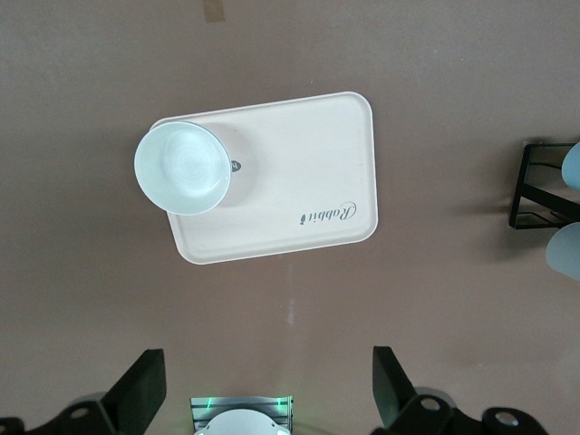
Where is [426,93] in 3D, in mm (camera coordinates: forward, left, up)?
(476, -182, 174)

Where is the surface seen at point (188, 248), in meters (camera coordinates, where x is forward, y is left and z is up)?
(0.541, 0.160, -0.042)

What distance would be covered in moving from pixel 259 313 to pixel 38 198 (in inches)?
14.75

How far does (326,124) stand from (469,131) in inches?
8.14

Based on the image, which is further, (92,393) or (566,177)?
(92,393)

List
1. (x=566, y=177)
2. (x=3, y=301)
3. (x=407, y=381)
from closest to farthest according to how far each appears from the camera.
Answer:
(x=407, y=381)
(x=566, y=177)
(x=3, y=301)

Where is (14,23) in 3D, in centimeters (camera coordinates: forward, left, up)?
(42.4, 33.6, 24.0)

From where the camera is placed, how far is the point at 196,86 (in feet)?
1.506

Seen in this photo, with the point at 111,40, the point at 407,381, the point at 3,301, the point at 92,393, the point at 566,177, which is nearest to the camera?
the point at 407,381

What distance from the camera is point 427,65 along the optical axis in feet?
1.520

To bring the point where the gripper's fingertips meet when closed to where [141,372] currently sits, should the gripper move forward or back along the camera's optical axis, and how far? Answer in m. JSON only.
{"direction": "back", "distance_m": 0.036}

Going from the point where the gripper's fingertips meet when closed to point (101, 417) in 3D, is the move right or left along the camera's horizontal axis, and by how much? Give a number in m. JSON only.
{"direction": "left", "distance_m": 0.045}

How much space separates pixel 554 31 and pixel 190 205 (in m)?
0.530

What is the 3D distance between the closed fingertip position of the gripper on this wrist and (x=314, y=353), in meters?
0.499

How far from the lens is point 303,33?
442mm

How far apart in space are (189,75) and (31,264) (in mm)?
383

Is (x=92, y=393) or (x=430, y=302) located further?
(x=92, y=393)

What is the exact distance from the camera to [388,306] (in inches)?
23.61

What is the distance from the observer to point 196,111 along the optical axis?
1.543 ft

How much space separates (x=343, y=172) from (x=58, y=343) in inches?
21.95

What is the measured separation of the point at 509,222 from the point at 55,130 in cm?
67.9

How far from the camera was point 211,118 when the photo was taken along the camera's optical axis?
0.473 m

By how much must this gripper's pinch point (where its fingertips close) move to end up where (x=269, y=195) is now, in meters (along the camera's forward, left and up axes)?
(0.352, 0.024, 0.101)

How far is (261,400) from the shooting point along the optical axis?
0.664m

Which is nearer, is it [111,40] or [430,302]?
[111,40]

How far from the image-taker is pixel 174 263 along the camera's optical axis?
550 mm

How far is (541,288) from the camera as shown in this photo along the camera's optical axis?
60.2cm
